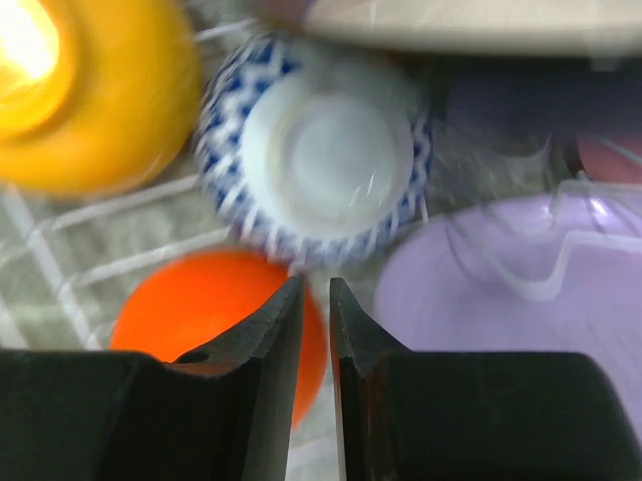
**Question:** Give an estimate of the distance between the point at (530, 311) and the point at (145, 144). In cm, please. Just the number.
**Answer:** 23.0

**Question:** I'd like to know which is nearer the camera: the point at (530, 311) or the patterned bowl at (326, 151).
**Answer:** patterned bowl at (326, 151)

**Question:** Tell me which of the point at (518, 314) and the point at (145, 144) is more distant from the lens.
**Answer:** point at (518, 314)

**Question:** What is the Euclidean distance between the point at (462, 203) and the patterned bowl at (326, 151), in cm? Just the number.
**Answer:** 13.2

